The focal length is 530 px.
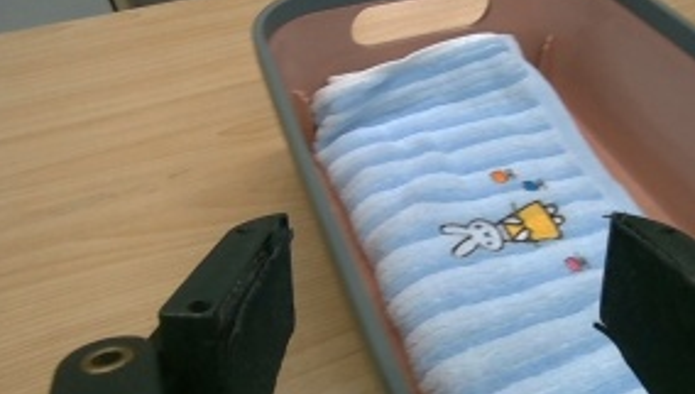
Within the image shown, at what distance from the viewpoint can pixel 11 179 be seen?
31.9 cm

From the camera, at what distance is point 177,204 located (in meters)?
0.297

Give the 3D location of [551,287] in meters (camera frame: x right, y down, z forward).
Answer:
(0.088, 0.039, 0.219)

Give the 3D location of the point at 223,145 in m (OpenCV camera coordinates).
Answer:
(-0.074, -0.031, 0.329)

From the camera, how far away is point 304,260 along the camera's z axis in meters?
0.266

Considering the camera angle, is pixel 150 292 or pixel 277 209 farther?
pixel 277 209

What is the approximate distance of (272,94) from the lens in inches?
8.42

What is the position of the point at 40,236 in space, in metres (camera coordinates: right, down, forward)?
(-0.159, 0.021, 0.288)

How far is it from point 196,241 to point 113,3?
4.091 feet

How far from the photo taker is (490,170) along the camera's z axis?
0.269 metres

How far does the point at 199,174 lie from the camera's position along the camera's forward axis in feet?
1.024

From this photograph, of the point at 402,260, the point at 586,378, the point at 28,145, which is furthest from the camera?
the point at 28,145

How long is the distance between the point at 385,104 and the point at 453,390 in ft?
0.534

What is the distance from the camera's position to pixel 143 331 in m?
0.245

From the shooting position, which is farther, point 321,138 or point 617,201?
point 321,138

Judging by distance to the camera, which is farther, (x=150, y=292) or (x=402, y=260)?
(x=150, y=292)

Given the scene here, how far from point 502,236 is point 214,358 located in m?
0.191

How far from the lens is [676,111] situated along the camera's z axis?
9.76 inches

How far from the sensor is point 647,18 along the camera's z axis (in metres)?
0.254

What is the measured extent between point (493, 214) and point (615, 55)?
0.389 feet

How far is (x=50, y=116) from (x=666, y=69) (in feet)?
1.191

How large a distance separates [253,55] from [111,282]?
19.9 centimetres

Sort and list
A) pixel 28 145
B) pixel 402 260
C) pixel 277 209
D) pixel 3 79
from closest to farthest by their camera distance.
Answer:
1. pixel 402 260
2. pixel 277 209
3. pixel 28 145
4. pixel 3 79
